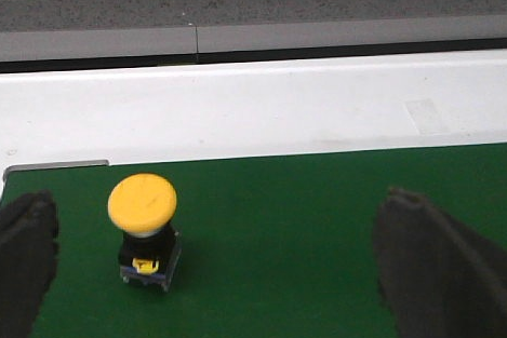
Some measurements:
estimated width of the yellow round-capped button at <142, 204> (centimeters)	3.8
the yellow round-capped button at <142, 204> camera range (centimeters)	30.1
